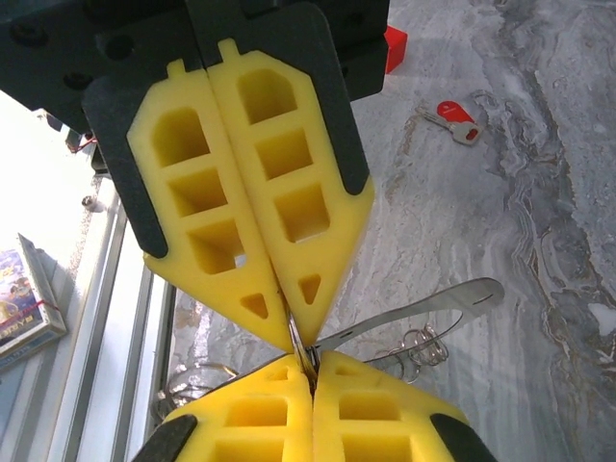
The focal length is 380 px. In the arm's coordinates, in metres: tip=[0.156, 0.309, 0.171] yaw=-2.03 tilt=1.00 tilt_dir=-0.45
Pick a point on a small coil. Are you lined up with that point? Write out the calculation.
Small coil: at (424, 345)
Where the gripper would land if lowered vertically: (317, 427)
Offset right in the image ~ 0.070 m
Offset up in the image ~ 0.047 m
Image right, in the arm's axes = (cos(yaw), sin(yaw)) = (cos(-2.03), sin(-2.03)) = (-0.443, -0.896)
Image up, in the arm's axes = (-sin(yaw), cos(yaw)) = (0.896, -0.443)
Move = offset right * image right + offset up * image up = 0.070 * (-0.443, -0.896) + 0.047 * (0.896, -0.443) = (0.011, -0.084) m
Target = tip + move = (0.156, 0.309) + (0.011, -0.084) = (0.167, 0.225) m
Length of the move = sqrt(0.011**2 + (-0.084)**2) = 0.085 m
Lined up (within 0.02 m)? 0.085 >= 0.02, so no
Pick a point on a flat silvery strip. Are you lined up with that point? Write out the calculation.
Flat silvery strip: at (464, 296)
Where the gripper would land if lowered vertically: (317, 427)
Offset right in the image ~ 0.102 m
Offset up in the image ~ 0.077 m
Image right, in the arm's axes = (cos(yaw), sin(yaw)) = (cos(-2.03), sin(-2.03)) = (-0.443, -0.896)
Image up, in the arm's axes = (-sin(yaw), cos(yaw)) = (0.896, -0.443)
Move = offset right * image right + offset up * image up = 0.102 * (-0.443, -0.896) + 0.077 * (0.896, -0.443) = (0.024, -0.126) m
Target = tip + move = (0.156, 0.309) + (0.024, -0.126) = (0.180, 0.183) m
Length of the move = sqrt(0.024**2 + (-0.126)**2) = 0.128 m
Lined up (within 0.02 m)? 0.128 >= 0.02, so no
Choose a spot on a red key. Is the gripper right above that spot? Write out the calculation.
Red key: at (452, 118)
Where the gripper would land if lowered vertically: (317, 427)
Offset right in the image ~ 0.129 m
Offset up in the image ~ 0.245 m
Image right, in the arm's axes = (cos(yaw), sin(yaw)) = (cos(-2.03), sin(-2.03)) = (-0.443, -0.896)
Image up, in the arm's axes = (-sin(yaw), cos(yaw)) = (0.896, -0.443)
Move = offset right * image right + offset up * image up = 0.129 * (-0.443, -0.896) + 0.245 * (0.896, -0.443) = (0.162, -0.224) m
Target = tip + move = (0.156, 0.309) + (0.162, -0.224) = (0.318, 0.085) m
Length of the move = sqrt(0.162**2 + (-0.224)**2) = 0.276 m
Lined up (within 0.02 m)? 0.276 >= 0.02, so no
